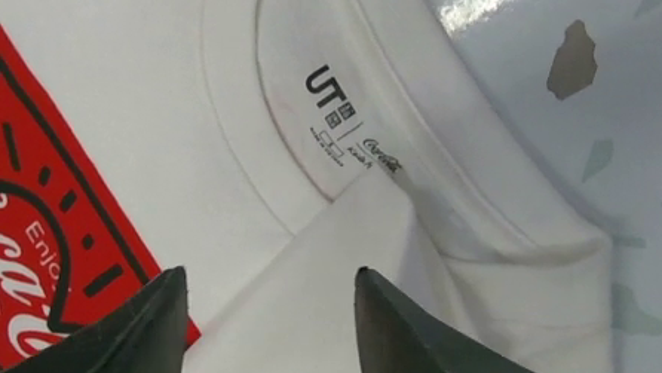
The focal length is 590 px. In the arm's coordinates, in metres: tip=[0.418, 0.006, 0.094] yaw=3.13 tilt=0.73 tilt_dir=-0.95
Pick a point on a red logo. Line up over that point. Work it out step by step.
Red logo: at (2, 247)
Going straight down, the gripper lands at: (376, 200)
Offset right in the picture ≈ -0.218 m
Offset up in the picture ≈ -0.058 m
Picture right, in the arm's axes = (cos(yaw), sin(yaw)) = (cos(3.13), sin(3.13)) = (-1.000, 0.012)
Picture up, in the arm's axes = (-sin(yaw), cos(yaw)) = (-0.012, -1.000)
Move = offset right · picture right + offset up · picture up = -0.218 · (-1.000, 0.012) + (-0.058) · (-0.012, -1.000) = (0.219, 0.055) m
Goal = tip + move = (0.418, 0.006) + (0.219, 0.055) = (0.637, 0.061) m
Length of the move = √(0.219² + 0.055²) = 0.226 m
Lined up to begin with (within 0.02 m)? 0.226 ≥ 0.02, so no
